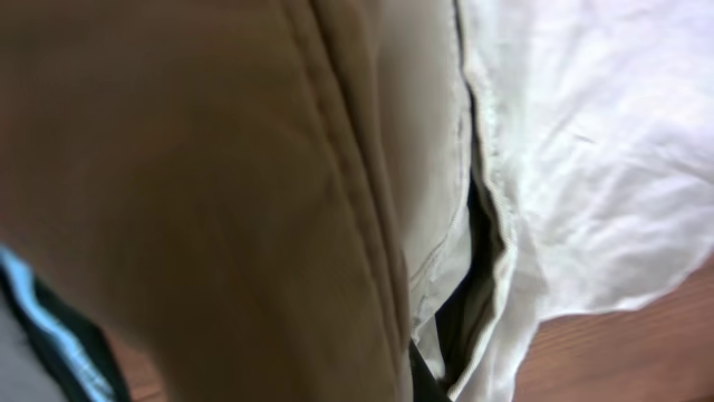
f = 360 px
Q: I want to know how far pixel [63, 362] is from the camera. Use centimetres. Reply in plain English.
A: Judging by eye, pixel [63, 362] is 28.7 centimetres from the camera.
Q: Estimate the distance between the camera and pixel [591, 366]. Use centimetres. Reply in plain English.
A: Relative to the camera, pixel [591, 366] sits at a depth of 37.5 centimetres.
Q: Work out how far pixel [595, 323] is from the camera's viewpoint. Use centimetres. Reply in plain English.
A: The estimated depth of pixel [595, 323] from the camera is 35.1 centimetres.
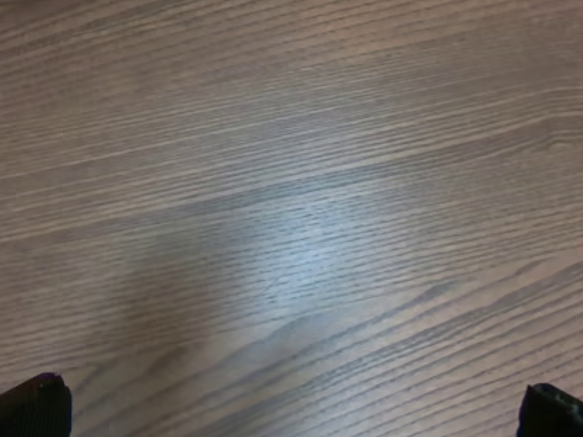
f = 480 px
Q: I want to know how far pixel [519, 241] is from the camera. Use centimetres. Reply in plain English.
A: Judging by eye, pixel [519, 241] is 34.3 centimetres from the camera.
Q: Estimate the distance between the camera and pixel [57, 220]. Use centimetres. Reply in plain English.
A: Relative to the camera, pixel [57, 220] sits at a depth of 31.4 centimetres.
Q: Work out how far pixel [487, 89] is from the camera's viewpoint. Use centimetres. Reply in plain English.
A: The estimated depth of pixel [487, 89] from the camera is 36.1 centimetres.
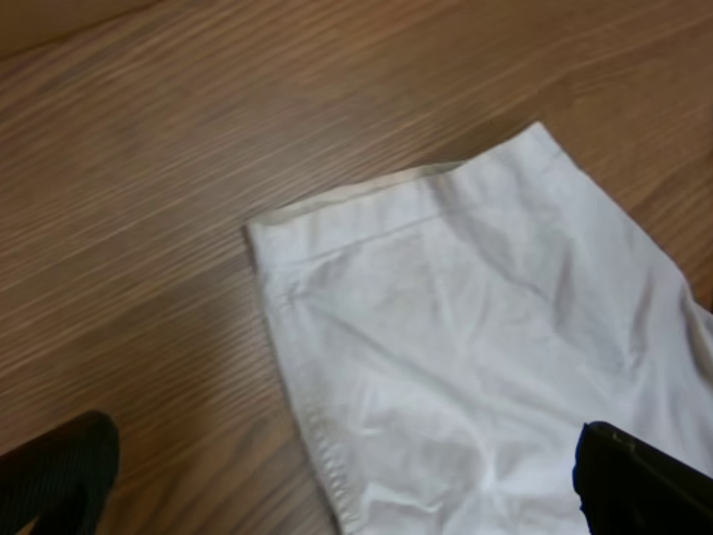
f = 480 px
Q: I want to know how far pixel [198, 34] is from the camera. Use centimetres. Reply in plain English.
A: Judging by eye, pixel [198, 34] is 30.3 centimetres from the camera.
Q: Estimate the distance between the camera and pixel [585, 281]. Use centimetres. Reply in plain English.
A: Relative to the camera, pixel [585, 281] sits at a depth of 33.8 centimetres.
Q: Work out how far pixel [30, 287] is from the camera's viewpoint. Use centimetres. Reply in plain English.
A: The estimated depth of pixel [30, 287] from the camera is 26.6 centimetres.
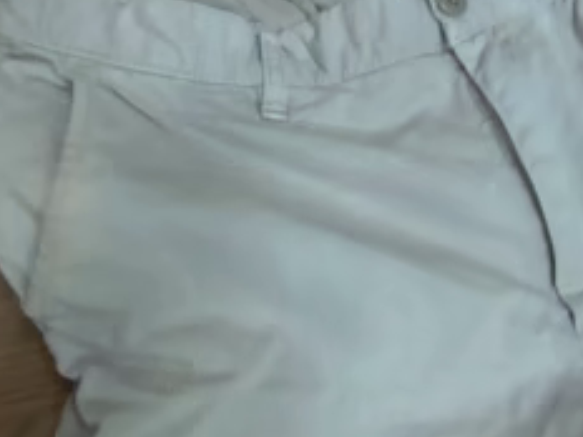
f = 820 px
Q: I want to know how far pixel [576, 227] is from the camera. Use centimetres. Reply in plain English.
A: Judging by eye, pixel [576, 227] is 42.0 centimetres from the camera.
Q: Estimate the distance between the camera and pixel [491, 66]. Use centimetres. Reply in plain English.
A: Relative to the camera, pixel [491, 66] sits at a depth of 42.8 centimetres.
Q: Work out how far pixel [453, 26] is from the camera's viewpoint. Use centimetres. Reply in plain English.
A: The estimated depth of pixel [453, 26] from the camera is 42.8 centimetres.
